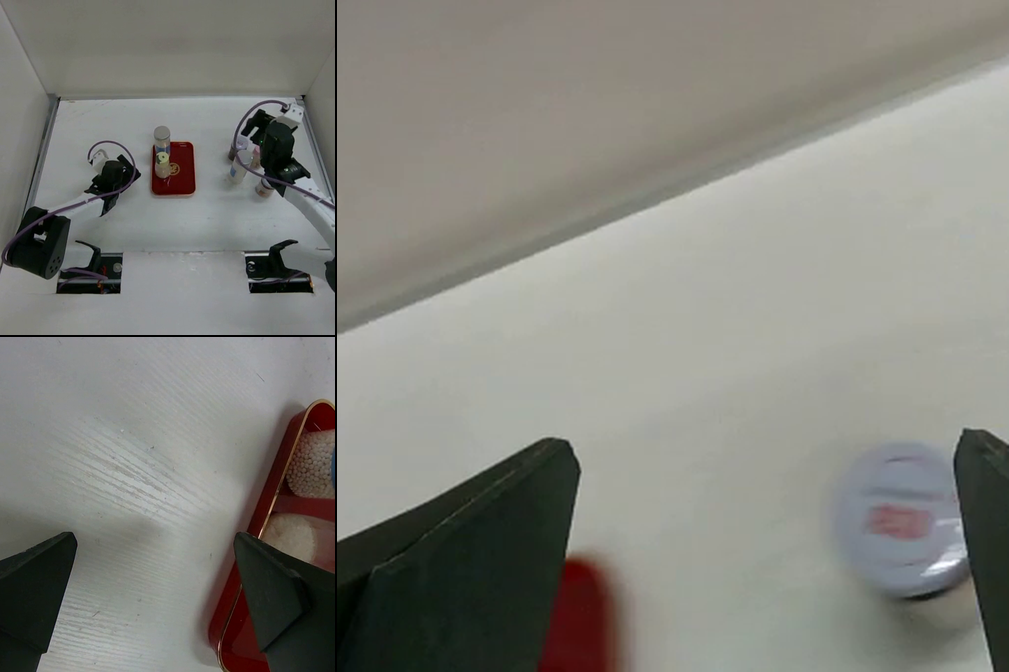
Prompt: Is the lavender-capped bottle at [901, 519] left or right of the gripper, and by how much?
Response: Right: 49 mm.

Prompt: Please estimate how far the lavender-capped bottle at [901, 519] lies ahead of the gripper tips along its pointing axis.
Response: 63 mm.

